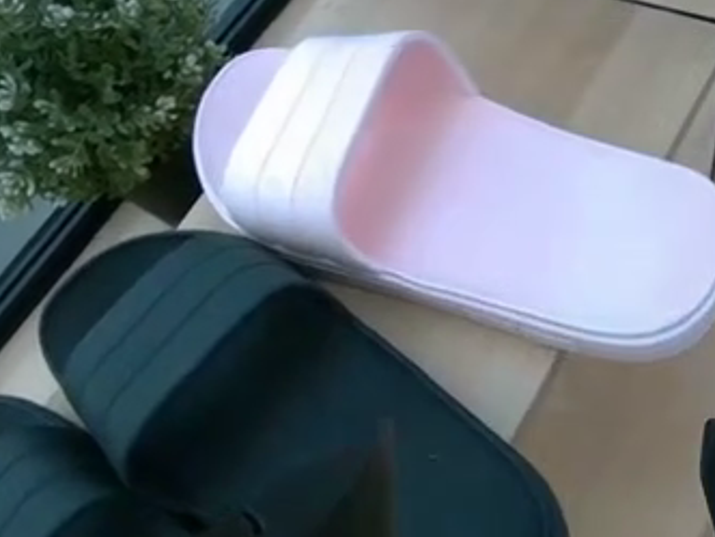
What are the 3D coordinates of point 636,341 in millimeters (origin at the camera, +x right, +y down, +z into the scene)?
(72, 19, 170)

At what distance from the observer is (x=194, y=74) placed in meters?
0.433

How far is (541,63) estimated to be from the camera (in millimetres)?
325

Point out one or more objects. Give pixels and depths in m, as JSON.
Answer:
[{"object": "black slides", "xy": [289, 434], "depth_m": 0.213}]

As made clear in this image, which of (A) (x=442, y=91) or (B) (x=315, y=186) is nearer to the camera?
(B) (x=315, y=186)

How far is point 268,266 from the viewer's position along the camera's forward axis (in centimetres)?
22.7

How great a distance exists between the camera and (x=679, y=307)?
16.7 cm

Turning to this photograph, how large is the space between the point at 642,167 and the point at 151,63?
1.032ft

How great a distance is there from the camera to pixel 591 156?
7.85 inches

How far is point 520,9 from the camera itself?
1.135 ft

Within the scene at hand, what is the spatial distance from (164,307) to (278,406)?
4.7 cm

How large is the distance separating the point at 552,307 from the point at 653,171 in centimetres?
4.9

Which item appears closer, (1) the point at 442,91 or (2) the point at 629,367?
(1) the point at 442,91

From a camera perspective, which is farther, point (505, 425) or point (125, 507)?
point (125, 507)

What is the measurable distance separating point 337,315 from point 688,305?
104mm

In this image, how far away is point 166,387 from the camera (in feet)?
0.692

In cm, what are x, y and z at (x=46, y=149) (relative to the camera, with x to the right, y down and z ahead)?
(-16.4, -6.2, 41.5)

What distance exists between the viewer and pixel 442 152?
226 millimetres
